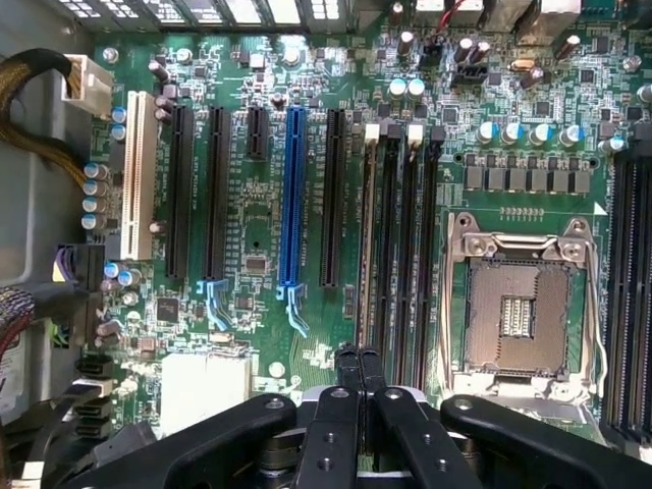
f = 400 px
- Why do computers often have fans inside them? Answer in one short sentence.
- Fans move air through the computer to keep its parts cool.
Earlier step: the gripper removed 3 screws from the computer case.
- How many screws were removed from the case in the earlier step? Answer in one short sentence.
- The gripper removed 3 screws from the case.
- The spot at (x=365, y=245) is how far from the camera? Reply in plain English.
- Somewhere near 206 mm.
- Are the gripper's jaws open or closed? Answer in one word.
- Closed
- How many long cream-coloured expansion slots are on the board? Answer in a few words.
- Just one slot
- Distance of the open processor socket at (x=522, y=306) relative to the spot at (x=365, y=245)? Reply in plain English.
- It's about 85 mm.
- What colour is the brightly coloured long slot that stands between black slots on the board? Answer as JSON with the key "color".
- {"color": "blue"}
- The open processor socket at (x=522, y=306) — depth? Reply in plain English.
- Close to 201 mm.
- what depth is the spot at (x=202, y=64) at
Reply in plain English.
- Roughly 214 mm from the viewpoint.
